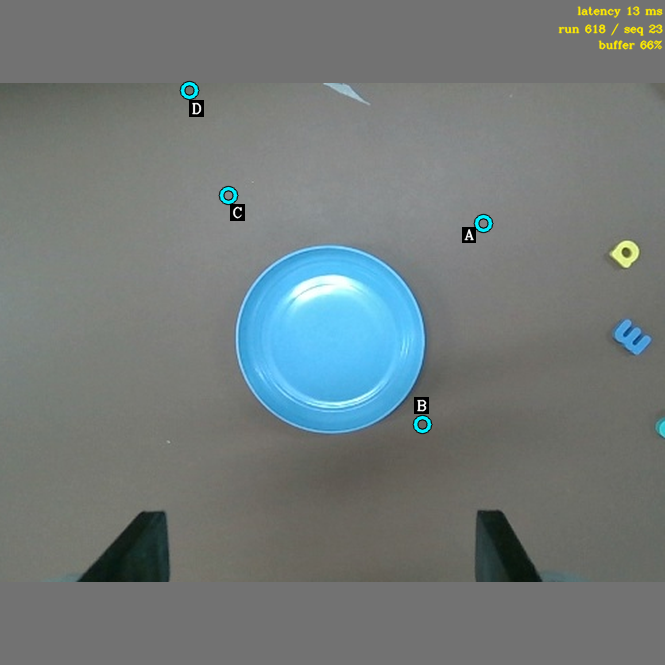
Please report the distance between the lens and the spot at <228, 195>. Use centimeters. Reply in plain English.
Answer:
That's 56.5 centimetres.
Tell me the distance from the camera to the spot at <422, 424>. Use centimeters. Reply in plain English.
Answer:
Its depth is about 57.4 centimetres.
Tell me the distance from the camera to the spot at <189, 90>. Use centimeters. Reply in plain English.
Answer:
It's 55.7 centimetres away.
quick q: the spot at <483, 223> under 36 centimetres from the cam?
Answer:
no
